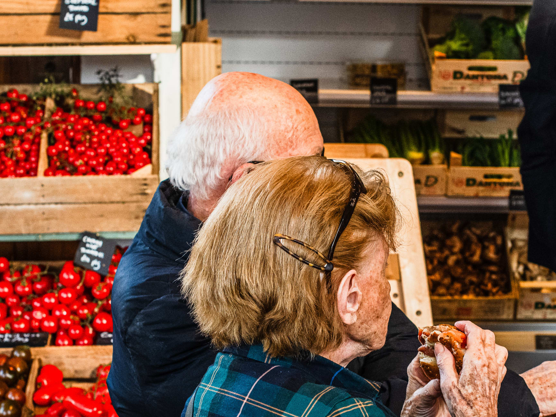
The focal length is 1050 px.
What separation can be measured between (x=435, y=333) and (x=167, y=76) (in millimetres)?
2048

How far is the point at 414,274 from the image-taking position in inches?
116

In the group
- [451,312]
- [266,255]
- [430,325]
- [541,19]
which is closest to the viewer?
[266,255]

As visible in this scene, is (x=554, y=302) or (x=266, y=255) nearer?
(x=266, y=255)

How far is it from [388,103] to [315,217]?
313 centimetres

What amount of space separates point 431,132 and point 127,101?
1626mm

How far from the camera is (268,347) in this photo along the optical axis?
4.48 feet

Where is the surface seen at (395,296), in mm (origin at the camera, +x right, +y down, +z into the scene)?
(334, 248, 2948)

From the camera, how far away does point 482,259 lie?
4675mm

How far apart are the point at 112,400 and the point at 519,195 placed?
2.85 meters

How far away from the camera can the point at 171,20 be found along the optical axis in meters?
3.30

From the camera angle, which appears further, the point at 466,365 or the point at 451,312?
the point at 451,312

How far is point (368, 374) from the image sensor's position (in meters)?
2.01

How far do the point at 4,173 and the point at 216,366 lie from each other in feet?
7.16

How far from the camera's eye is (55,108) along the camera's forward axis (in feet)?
11.9

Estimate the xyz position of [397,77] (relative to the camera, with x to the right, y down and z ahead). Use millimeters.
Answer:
(533, -582, 4675)

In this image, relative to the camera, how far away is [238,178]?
1.83 metres

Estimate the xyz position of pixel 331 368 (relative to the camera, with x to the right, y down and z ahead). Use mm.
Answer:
(71, 213, 1379)

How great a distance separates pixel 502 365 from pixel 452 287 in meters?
3.06

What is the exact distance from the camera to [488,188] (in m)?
4.54

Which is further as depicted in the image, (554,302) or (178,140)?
(554,302)

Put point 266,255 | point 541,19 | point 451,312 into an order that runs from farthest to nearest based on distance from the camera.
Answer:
1. point 451,312
2. point 541,19
3. point 266,255

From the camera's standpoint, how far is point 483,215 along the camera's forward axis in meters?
4.91
